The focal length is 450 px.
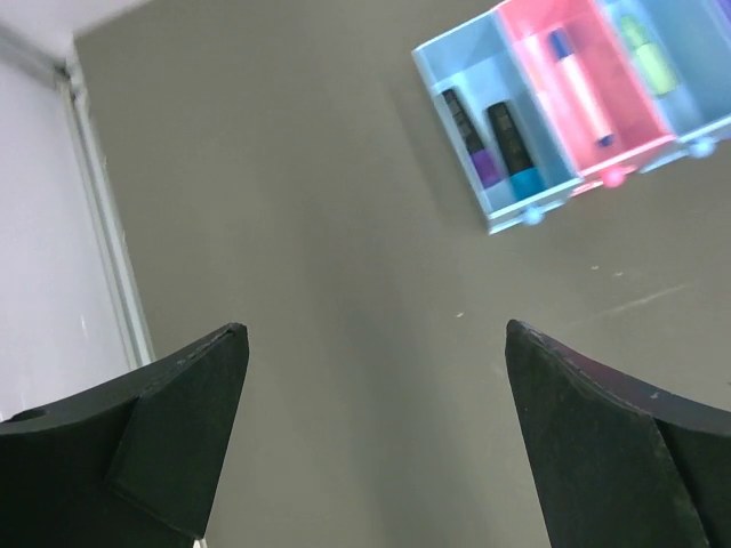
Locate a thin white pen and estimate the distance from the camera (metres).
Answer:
(576, 86), 0.415 metres

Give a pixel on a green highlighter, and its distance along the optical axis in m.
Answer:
[649, 55], 0.411 m

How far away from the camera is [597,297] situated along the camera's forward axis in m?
0.404

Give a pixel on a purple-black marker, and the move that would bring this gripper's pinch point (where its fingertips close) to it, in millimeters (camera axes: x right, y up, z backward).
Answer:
(470, 137), offset (93, 150, -274)

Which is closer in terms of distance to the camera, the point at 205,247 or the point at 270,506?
the point at 270,506

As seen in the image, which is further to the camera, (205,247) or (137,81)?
(137,81)

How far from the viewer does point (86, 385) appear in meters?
0.466

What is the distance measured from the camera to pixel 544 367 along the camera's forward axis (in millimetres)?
113

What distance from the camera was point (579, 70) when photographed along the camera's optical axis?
41.4cm

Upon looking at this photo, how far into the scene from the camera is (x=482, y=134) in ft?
1.405

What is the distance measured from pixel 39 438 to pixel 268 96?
483 mm

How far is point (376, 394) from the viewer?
43.2 centimetres

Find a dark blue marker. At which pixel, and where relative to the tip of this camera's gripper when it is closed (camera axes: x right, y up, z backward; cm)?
[512,148], offset (12.8, 13.5, -25.9)

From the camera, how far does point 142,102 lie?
0.516m

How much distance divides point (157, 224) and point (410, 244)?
0.284 metres

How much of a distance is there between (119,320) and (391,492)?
0.371 meters

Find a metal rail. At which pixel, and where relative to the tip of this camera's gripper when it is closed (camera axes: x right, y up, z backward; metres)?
(103, 228), offset (-0.329, 0.075, -0.392)

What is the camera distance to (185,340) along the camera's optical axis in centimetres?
47.5

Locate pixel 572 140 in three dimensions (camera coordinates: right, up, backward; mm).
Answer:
(190, 126, -417)

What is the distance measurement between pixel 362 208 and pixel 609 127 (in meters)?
0.238

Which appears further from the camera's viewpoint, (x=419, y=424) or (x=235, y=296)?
(x=235, y=296)

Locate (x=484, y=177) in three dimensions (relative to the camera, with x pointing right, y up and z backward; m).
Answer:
(0.107, 0.091, -0.419)
